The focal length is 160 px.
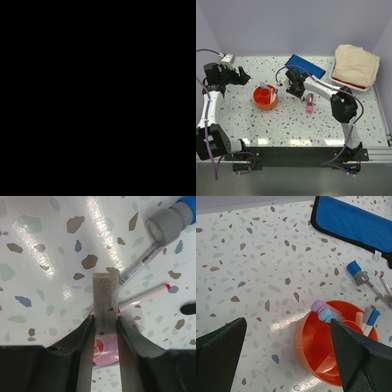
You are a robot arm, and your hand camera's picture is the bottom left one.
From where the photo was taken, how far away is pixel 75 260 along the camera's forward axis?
173 millimetres

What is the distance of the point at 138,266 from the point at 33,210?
0.118m

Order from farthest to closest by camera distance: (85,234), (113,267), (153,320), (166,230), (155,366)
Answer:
(153,320)
(113,267)
(85,234)
(166,230)
(155,366)

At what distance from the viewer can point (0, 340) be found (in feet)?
0.697

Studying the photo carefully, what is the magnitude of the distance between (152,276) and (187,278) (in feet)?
0.166

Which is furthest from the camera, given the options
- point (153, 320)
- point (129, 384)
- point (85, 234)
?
point (153, 320)

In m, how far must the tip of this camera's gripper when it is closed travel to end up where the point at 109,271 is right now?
0.059

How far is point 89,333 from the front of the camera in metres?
0.096

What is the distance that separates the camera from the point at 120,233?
0.542 feet

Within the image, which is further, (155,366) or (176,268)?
(176,268)

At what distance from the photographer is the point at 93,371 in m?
0.275

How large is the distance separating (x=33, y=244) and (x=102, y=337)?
132 millimetres

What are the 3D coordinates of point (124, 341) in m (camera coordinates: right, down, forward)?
(0.015, 0.026, 0.087)

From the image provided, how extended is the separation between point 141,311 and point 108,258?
0.304 ft

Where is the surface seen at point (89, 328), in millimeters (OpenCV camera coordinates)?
(-6, 22, 103)

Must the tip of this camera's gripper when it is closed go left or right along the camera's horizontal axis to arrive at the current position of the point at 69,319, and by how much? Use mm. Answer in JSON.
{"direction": "left", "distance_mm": 45}

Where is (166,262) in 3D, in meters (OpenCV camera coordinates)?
(0.082, -0.038, 0.189)

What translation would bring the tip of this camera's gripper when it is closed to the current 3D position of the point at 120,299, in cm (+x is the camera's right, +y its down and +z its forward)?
(2.3, -1.2, 5.9)

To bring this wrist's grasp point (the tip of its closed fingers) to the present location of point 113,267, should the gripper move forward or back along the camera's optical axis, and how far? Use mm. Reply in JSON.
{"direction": "forward", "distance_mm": 35}

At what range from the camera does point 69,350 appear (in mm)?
68

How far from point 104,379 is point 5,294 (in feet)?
0.727

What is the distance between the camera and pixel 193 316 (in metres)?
0.242

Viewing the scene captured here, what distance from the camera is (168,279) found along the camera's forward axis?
201mm

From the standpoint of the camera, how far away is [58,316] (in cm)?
20.7

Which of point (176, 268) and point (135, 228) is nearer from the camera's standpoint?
point (135, 228)

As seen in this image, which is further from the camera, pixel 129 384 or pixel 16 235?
pixel 16 235

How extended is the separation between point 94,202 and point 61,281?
0.288 feet
